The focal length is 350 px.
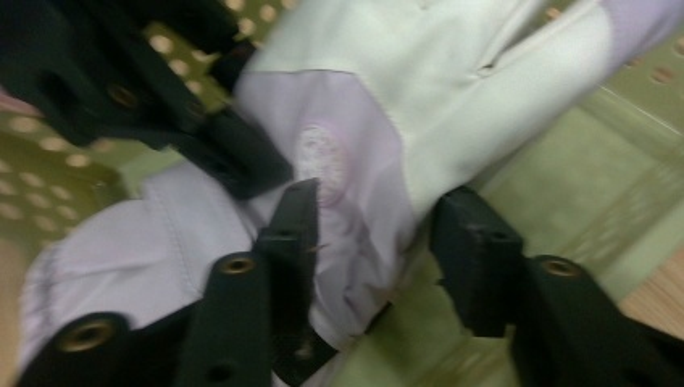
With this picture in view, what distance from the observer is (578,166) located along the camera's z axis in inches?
6.85

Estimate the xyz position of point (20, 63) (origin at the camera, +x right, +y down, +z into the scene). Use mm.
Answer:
(-71, -28, 77)

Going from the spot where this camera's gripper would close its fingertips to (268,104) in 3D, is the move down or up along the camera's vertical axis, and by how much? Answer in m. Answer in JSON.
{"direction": "up", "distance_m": 0.036}

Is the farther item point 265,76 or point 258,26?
point 258,26

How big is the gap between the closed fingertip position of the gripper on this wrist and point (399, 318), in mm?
65

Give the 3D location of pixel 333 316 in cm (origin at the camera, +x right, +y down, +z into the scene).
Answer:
(-0.2, 3.2, 9.2)

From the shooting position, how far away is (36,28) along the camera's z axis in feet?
0.245

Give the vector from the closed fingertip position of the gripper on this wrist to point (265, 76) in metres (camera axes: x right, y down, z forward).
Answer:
(-0.034, -0.045, 0.003)

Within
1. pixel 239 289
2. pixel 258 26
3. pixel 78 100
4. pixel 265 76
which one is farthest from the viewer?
pixel 258 26

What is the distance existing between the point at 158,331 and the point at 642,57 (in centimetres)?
23.0

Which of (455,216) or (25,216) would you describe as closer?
(455,216)

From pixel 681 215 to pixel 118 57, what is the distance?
18.3 cm

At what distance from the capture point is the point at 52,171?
0.177m

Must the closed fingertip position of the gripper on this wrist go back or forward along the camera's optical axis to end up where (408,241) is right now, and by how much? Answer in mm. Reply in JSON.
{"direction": "back", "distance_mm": 19}

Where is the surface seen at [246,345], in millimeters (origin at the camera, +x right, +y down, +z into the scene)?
(-14, 22, 50)

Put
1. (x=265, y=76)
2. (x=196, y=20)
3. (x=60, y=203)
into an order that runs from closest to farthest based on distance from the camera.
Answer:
(x=265, y=76)
(x=196, y=20)
(x=60, y=203)

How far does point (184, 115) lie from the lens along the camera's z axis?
4.06 inches

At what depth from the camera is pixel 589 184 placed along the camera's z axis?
0.169 meters

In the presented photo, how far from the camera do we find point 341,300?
9.3 cm

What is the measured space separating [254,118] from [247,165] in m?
0.026

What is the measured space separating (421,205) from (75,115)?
0.089 metres

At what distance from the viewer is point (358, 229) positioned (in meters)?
0.099

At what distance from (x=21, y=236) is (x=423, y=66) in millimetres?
167

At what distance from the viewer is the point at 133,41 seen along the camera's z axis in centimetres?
9.4

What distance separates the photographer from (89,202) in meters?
0.187

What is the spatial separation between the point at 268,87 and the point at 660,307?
17.5 cm

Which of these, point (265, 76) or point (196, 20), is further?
point (196, 20)
